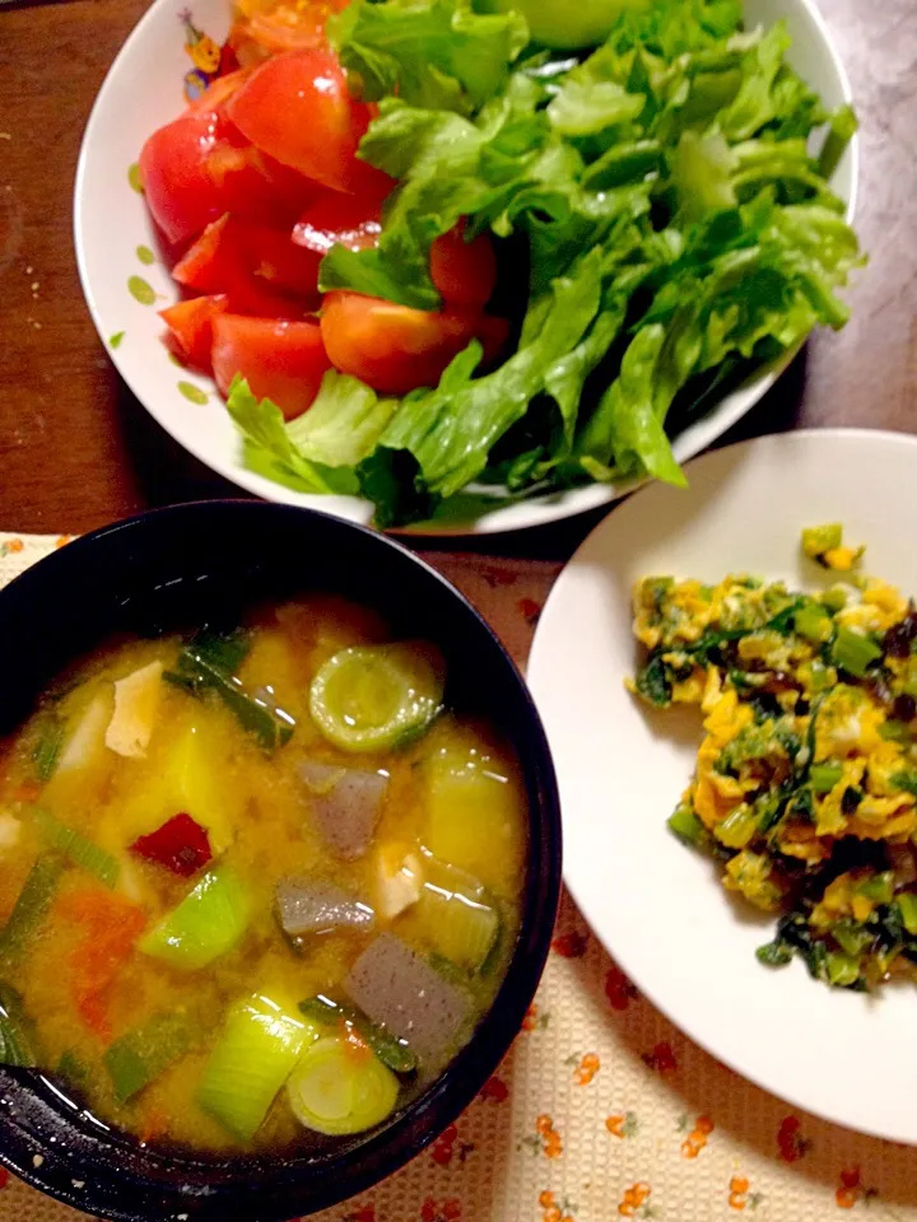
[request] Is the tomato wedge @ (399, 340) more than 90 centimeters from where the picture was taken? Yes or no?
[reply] No.
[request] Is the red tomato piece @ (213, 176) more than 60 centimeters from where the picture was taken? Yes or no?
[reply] No.
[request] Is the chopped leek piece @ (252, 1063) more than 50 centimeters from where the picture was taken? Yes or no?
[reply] No.
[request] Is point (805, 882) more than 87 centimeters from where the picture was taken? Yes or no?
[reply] No.
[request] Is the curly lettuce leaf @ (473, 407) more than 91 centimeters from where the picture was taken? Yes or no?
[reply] No.
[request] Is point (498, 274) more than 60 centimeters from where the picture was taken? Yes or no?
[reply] No.
